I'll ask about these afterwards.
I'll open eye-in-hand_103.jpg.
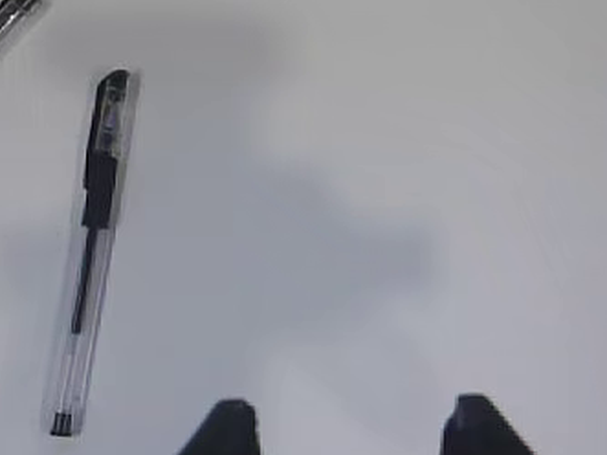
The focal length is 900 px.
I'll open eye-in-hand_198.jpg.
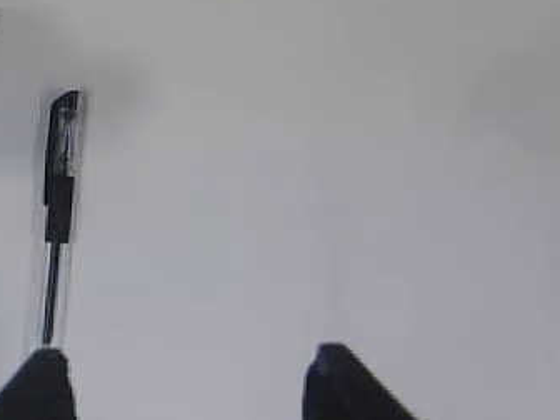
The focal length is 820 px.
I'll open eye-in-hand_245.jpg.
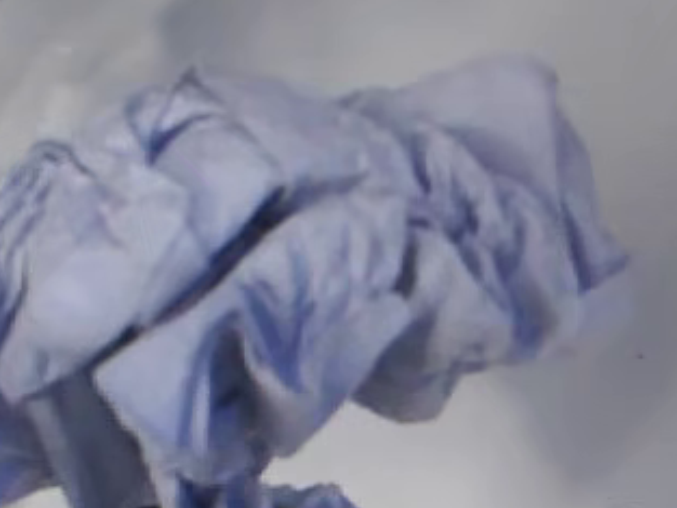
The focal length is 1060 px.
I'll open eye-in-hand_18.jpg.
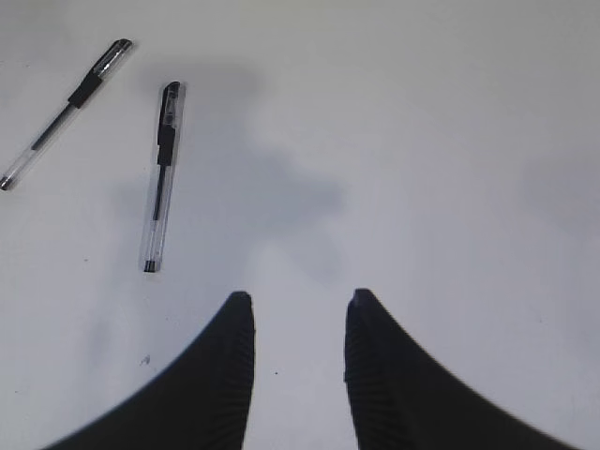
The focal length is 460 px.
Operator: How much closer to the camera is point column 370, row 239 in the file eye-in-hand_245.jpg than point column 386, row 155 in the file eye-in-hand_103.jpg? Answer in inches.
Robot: 11.1 inches
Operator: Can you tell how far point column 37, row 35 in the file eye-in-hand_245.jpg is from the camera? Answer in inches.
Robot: 8.0 inches
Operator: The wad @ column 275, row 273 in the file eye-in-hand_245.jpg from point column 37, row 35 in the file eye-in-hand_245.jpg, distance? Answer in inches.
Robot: 5.0 inches
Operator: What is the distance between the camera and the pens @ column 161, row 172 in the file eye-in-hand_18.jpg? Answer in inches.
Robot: 14.1 inches
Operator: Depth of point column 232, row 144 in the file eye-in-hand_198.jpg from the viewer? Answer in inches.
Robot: 14.7 inches
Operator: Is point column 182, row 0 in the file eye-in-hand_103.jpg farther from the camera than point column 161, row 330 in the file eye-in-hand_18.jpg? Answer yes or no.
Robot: yes
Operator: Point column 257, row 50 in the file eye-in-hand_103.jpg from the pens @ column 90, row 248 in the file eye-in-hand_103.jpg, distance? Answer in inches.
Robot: 4.3 inches
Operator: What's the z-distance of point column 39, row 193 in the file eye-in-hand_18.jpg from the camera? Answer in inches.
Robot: 13.9 inches
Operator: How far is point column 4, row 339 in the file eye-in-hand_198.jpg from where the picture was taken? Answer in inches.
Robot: 13.5 inches
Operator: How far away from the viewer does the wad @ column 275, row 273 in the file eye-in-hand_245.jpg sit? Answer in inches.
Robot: 3.8 inches
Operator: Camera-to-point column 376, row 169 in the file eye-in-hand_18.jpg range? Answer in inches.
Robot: 14.4 inches
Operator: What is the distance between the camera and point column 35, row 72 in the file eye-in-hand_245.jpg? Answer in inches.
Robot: 8.0 inches
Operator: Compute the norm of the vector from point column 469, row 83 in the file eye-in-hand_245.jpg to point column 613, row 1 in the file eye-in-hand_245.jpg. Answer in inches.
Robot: 2.8 inches
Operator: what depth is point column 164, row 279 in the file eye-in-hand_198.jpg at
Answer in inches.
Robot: 14.2 inches
